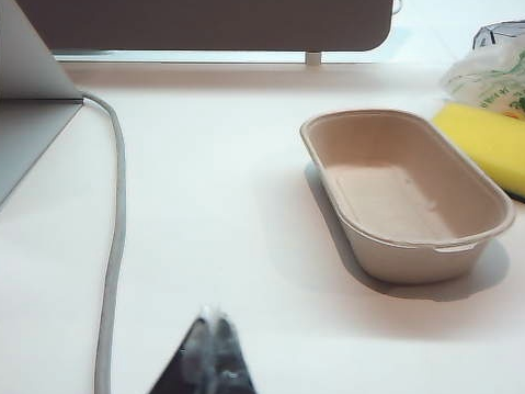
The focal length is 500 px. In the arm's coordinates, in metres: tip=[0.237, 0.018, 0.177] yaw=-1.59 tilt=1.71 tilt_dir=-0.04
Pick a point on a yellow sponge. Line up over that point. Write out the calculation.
Yellow sponge: pixel (517, 152)
Spot straight below the gripper: below the picture
Offset right in the picture ≈ 0.204 m
Offset up in the picture ≈ 0.289 m
Picture right, in the arm's axes = (cos(yaw), sin(yaw)) = (cos(-1.59), sin(-1.59)) = (-0.019, -1.000)
Picture up, in the arm's axes = (-sin(yaw), cos(yaw)) = (1.000, -0.019)
Move = offset right · picture right + offset up · picture up = 0.204 · (-0.019, -1.000) + 0.289 · (1.000, -0.019) = (0.285, -0.209) m
New position = tip + move = (0.237, 0.018) + (0.285, -0.209) = (0.522, -0.191) m
Distance to move = √(0.285² + (-0.209)²) = 0.353 m
Lined up before the move (within 0.02 m)? 0.353 ≥ 0.02, so no
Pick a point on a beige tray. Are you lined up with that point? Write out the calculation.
Beige tray: pixel (418, 209)
Spot straight below the gripper: below the picture
Offset right in the picture ≈ 0.120 m
Offset up in the picture ≈ 0.261 m
Picture right, in the arm's axes = (cos(yaw), sin(yaw)) = (cos(-1.59), sin(-1.59)) = (-0.019, -1.000)
Picture up, in the arm's axes = (-sin(yaw), cos(yaw)) = (1.000, -0.019)
Move = offset right · picture right + offset up · picture up = 0.120 · (-0.019, -1.000) + 0.261 · (1.000, -0.019) = (0.259, -0.125) m
New position = tip + move = (0.237, 0.018) + (0.259, -0.125) = (0.496, -0.107) m
Distance to move = √(0.259² + (-0.125)²) = 0.288 m
Lined up (within 0.02 m)? 0.288 ≥ 0.02, so no
